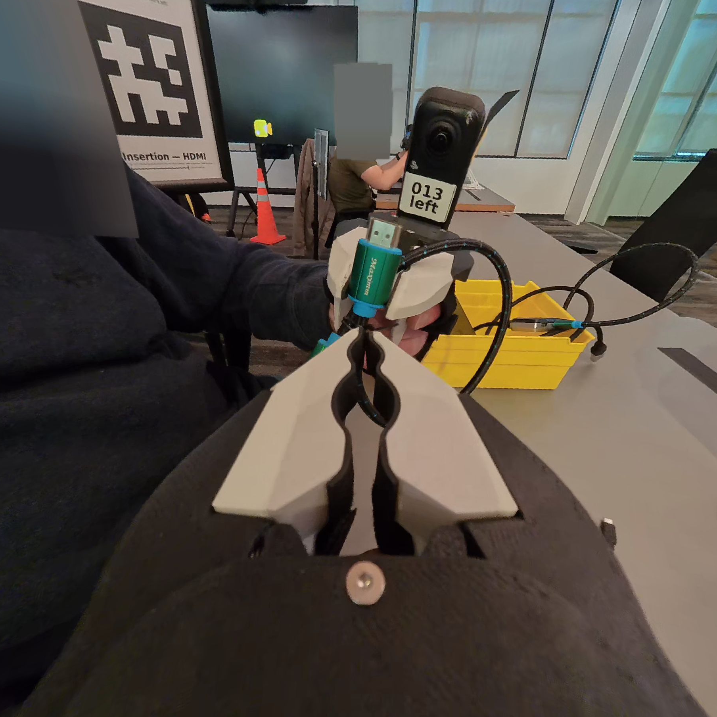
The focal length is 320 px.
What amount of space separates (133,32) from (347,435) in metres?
0.76

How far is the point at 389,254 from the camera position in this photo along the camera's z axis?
0.435 ft

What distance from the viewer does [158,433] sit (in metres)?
0.26

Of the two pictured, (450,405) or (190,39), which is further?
(190,39)

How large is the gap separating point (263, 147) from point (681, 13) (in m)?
4.52

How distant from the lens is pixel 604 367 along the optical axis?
548 mm

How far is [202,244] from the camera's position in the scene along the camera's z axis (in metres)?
0.39

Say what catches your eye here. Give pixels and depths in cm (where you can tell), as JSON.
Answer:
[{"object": "cable", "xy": [365, 400]}, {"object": "grey table", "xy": [621, 457], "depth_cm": 39.1}, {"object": "yellow bin", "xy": [518, 366], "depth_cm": 45.8}, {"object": "orange cone", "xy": [265, 213], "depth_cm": 342.0}]

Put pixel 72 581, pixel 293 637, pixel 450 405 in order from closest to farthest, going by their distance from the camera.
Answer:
pixel 293 637 → pixel 450 405 → pixel 72 581

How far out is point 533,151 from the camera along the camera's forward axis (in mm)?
4355

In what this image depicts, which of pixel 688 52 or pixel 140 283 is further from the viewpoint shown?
pixel 688 52

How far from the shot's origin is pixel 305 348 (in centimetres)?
38.8

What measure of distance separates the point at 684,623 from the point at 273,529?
38.8cm

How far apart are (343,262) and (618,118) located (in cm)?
553.8

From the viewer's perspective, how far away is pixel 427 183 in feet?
0.79

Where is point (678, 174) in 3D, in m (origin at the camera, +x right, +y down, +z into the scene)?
(4.097, -2.358, 4.047)

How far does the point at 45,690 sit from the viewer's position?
0.138 feet

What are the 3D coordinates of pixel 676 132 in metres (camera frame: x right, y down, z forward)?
(3.889, -2.765, 3.874)
